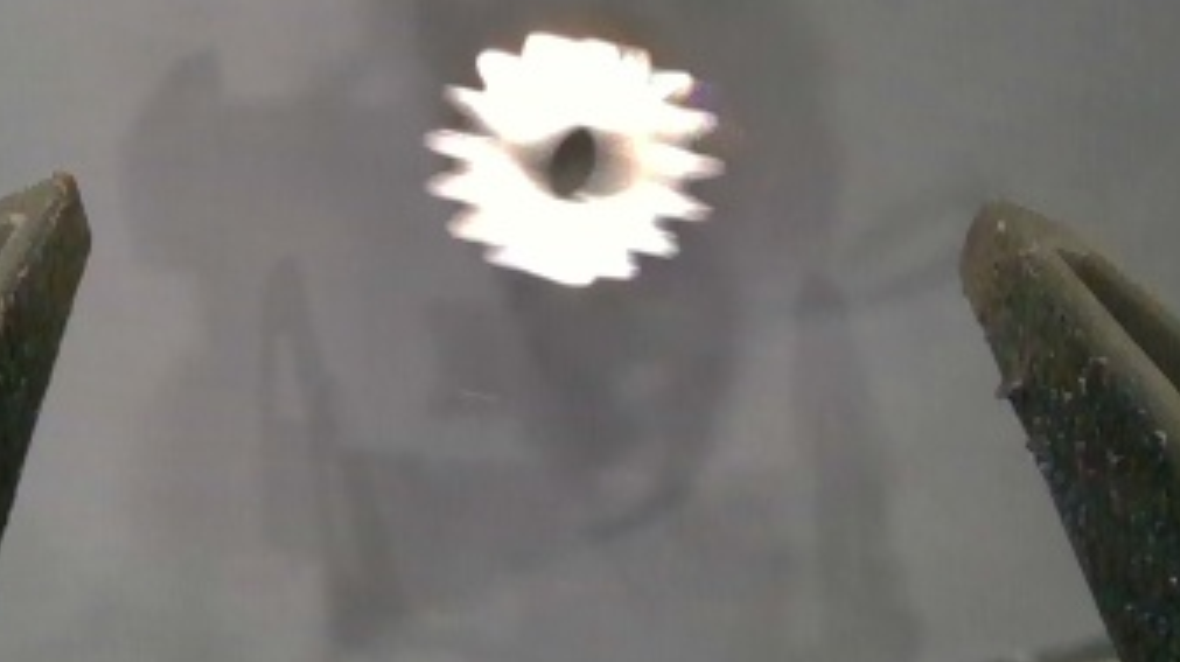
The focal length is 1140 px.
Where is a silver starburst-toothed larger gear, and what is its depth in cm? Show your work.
Location: (575, 159)
Endpoints: (536, 276), (609, 42)
Apparent size = sqrt((609 - 536)^2 + (276 - 42)^2) = 245 px
Actual size: about 4.2 cm
Depth = focal length * actual size / apparent size = 1140 * 4.2 / 245 = 19.5 cm
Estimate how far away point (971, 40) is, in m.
0.205
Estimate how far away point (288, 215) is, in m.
0.219
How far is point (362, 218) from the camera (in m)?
0.219
